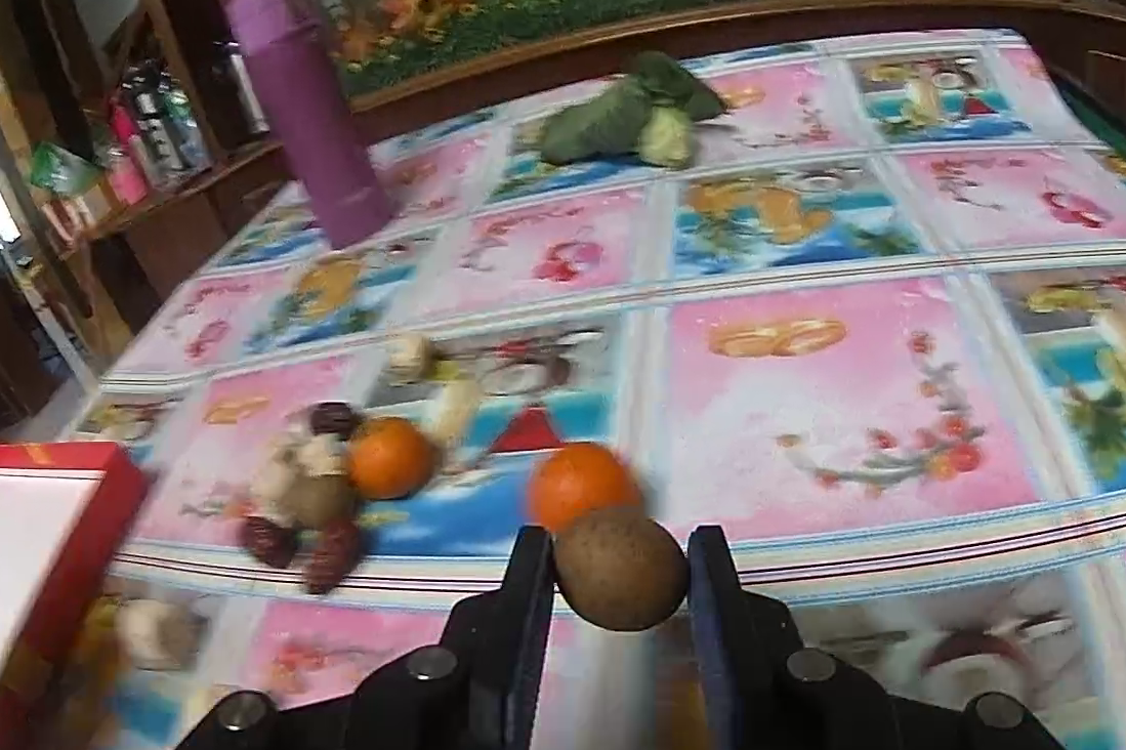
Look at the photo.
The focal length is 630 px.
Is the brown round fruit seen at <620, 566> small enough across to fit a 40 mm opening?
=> Yes.
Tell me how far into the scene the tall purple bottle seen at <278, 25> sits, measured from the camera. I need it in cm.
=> It's roughly 33.8 cm from the lens.
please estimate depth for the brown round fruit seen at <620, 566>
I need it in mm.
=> 109 mm, roughly.
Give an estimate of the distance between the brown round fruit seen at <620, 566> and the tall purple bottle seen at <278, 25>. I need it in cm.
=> Somewhere around 43.4 cm.
